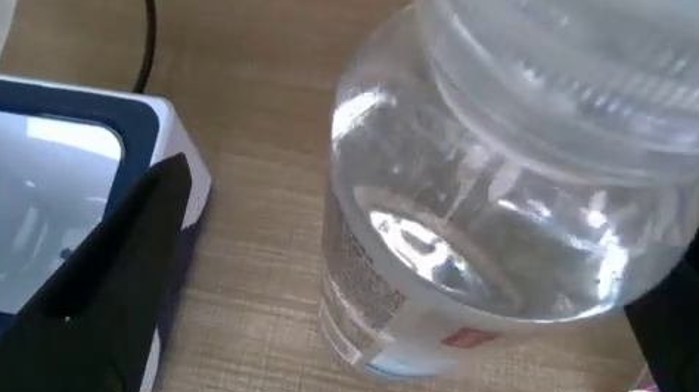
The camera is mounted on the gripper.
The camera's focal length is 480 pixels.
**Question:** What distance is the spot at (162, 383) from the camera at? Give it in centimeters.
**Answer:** Roughly 20.7cm.

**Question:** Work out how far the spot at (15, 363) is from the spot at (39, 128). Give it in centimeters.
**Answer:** 13.8cm or so.

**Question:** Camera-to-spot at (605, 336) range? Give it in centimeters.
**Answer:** Depth: 23.4cm.

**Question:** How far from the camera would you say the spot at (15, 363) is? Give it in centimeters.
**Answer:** Roughly 6.6cm from the viewpoint.

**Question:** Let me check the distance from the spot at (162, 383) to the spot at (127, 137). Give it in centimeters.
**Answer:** roughly 11.1cm

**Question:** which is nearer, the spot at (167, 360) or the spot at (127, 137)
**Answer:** The spot at (127, 137) is nearer the lens.

